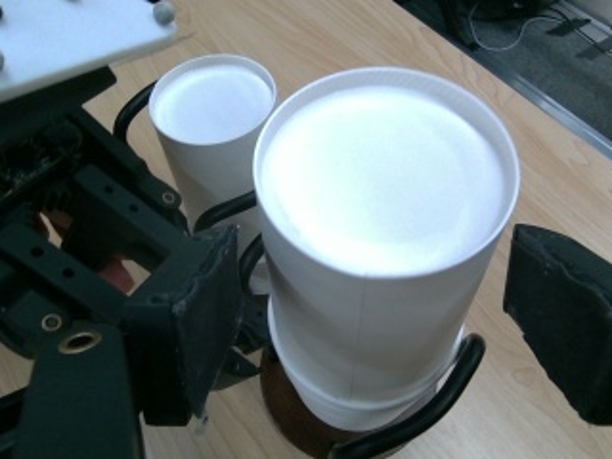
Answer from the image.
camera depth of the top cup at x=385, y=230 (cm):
9
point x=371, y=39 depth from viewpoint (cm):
42
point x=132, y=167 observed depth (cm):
16
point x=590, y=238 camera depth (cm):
29
